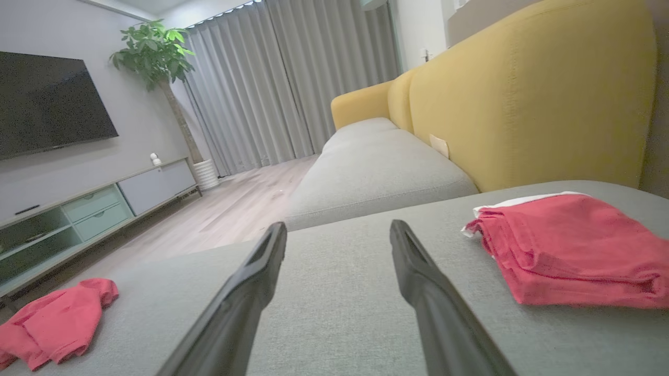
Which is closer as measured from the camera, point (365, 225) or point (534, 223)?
point (534, 223)

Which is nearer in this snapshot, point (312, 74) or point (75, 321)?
point (75, 321)

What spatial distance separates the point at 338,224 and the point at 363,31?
12.101 ft

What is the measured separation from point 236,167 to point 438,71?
3.799 m

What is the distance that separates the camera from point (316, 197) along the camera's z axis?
0.751 m

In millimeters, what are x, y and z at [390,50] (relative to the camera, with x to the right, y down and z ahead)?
(739, -2097, 3375)

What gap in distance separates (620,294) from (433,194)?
1.561ft

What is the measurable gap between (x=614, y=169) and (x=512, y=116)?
0.254 meters

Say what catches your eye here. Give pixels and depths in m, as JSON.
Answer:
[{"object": "potted plant", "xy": [157, 51], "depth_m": 2.831}, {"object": "TV cabinet", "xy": [78, 214], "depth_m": 1.787}]

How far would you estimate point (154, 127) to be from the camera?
3.101 meters

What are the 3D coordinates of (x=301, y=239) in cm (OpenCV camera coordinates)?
(-5.9, 5.5, 45.2)

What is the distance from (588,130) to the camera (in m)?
0.497

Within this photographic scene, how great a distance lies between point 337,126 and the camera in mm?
2972

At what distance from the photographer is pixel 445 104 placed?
2.839ft

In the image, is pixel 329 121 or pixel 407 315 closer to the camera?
pixel 407 315

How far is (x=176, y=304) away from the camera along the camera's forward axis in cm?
36.2

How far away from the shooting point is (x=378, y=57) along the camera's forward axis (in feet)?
11.219

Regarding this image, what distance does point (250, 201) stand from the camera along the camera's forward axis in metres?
2.311
